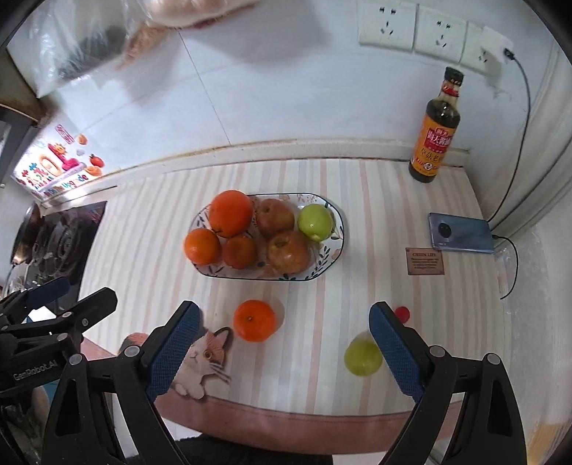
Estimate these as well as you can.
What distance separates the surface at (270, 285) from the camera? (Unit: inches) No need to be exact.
about 14 in
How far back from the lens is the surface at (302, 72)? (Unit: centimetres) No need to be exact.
about 30 cm
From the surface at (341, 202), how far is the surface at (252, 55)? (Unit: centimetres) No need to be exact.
about 30 cm
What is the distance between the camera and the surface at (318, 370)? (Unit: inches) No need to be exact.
about 11 in
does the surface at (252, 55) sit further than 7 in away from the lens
yes
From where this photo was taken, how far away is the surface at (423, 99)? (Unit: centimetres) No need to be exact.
about 30 cm
